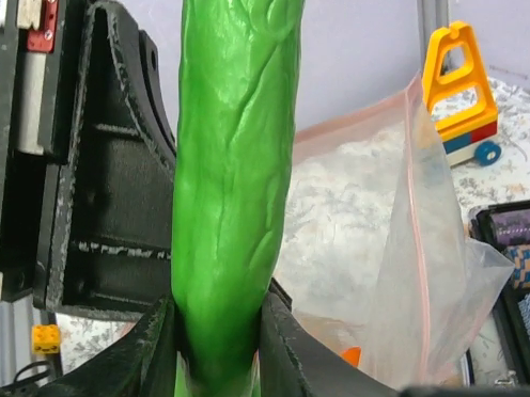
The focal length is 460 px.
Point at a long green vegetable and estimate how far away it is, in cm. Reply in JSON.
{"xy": [239, 19], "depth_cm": 9.8}
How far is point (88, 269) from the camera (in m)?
0.157
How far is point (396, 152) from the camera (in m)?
0.613
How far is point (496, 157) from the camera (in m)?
0.535
